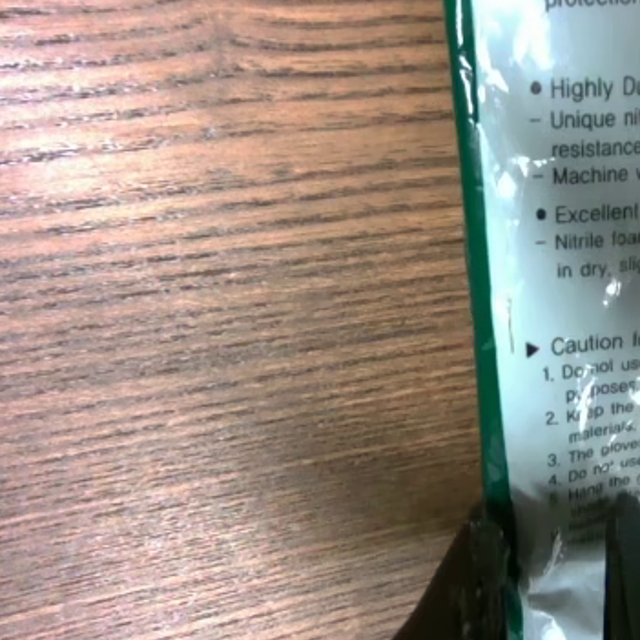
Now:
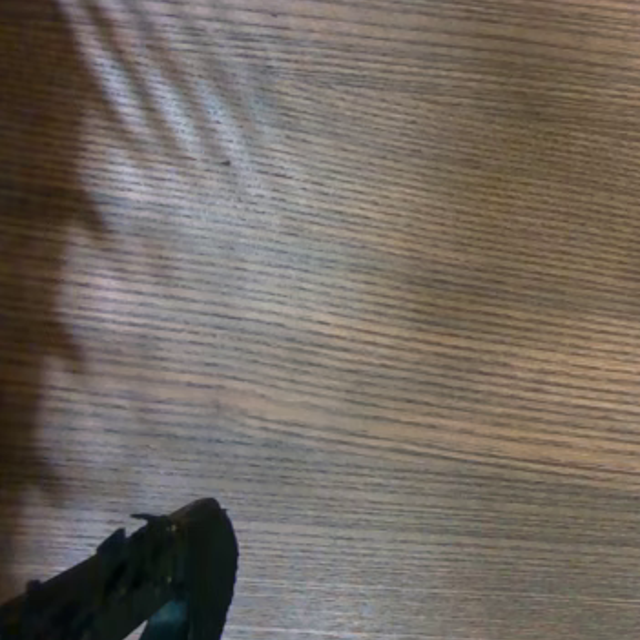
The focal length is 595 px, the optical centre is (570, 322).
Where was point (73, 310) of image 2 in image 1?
out of view
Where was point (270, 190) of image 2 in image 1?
out of view
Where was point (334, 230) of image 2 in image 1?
out of view
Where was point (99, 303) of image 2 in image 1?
out of view
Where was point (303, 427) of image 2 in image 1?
out of view
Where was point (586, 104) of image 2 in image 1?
out of view
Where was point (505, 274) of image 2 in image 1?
out of view
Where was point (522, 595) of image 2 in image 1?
out of view
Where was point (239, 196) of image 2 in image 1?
out of view
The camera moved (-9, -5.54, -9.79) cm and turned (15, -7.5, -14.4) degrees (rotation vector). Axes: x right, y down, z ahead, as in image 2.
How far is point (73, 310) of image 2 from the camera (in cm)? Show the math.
Match in image 1: out of view, so can't triangulate
Depth by eye: about 16.0 cm
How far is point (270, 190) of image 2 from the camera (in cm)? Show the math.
Match in image 1: out of view, so can't triangulate
Depth by eye: about 16.3 cm
